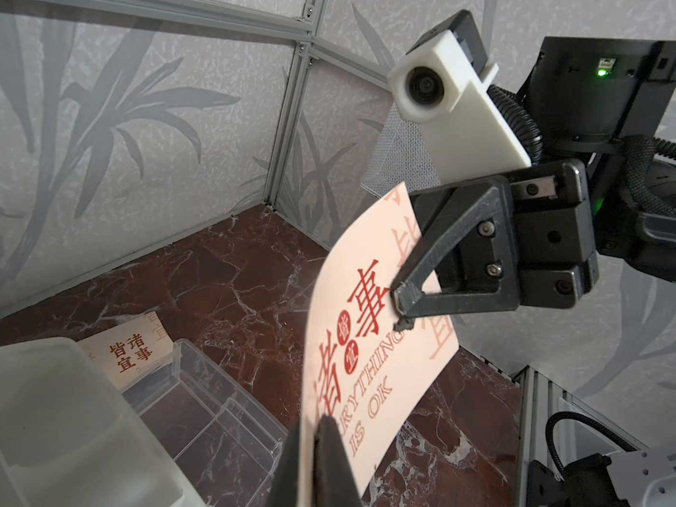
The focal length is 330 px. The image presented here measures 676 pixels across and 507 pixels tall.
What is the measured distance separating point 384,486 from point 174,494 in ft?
1.157

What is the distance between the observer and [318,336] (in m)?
0.103

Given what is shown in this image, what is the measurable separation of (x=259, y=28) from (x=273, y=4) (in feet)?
0.220

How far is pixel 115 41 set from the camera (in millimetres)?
407

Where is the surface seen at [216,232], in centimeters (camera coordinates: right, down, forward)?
(-27.3, -4.4, 70.5)

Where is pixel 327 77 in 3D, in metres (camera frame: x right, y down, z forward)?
(-0.026, -0.367, 0.721)

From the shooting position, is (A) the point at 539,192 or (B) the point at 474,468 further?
(B) the point at 474,468

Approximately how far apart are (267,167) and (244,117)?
0.176m

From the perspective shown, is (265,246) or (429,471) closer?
(429,471)

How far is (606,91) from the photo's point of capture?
0.195 m

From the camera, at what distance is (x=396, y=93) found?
0.599 ft

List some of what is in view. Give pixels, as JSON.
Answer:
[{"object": "clear drawer", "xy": [203, 414]}]

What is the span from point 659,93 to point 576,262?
115mm

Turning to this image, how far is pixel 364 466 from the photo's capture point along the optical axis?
13.3 centimetres

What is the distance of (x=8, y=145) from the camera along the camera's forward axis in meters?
0.366

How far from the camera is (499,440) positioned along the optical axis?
57.7 cm

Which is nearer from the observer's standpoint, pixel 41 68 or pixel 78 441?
pixel 78 441

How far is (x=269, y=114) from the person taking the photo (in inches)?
29.64
